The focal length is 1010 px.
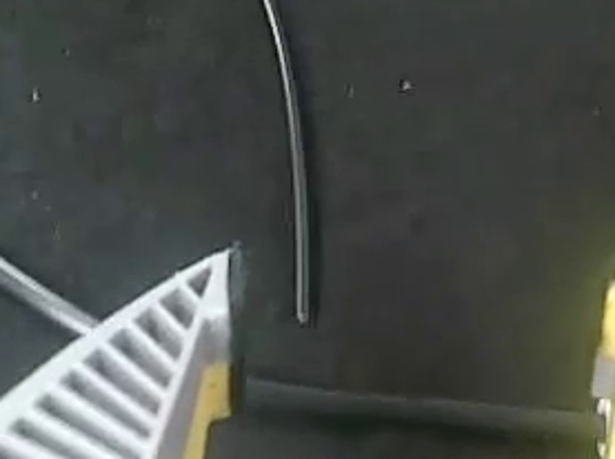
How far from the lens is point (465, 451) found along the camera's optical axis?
0.606 ft

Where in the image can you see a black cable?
(416,409)

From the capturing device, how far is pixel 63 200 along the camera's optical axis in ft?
0.623

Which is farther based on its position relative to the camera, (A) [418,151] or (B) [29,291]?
(A) [418,151]

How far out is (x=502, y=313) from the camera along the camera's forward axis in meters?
0.193

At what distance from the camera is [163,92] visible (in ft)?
0.651

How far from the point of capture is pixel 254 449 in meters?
0.181

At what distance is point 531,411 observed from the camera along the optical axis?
186 mm

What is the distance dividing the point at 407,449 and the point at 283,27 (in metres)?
0.087

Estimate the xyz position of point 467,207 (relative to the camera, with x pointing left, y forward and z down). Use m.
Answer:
(-0.032, 0.199, -0.004)

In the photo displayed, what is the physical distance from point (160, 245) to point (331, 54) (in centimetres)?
5.3

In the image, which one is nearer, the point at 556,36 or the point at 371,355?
the point at 371,355

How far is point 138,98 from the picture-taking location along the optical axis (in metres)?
0.197

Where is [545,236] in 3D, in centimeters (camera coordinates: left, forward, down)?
(-4.7, 19.9, 0.1)

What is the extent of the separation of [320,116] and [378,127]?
0.47 inches

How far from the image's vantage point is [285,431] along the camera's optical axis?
0.598 ft

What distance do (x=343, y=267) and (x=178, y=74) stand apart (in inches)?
1.99
